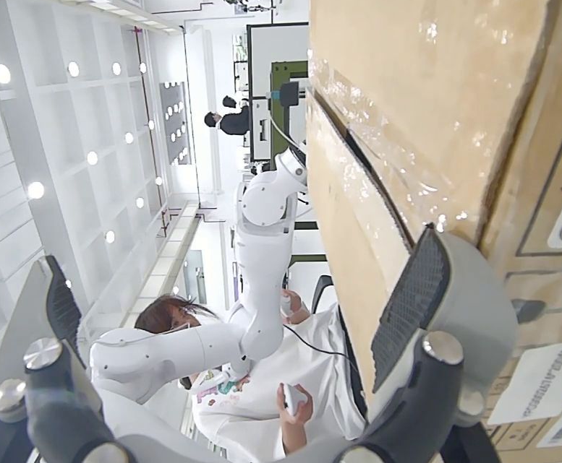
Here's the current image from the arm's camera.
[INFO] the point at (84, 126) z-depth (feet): 18.5
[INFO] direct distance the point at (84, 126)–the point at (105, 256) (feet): 7.5
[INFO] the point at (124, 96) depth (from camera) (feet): 22.1
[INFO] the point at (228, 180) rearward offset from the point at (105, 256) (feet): 4.1
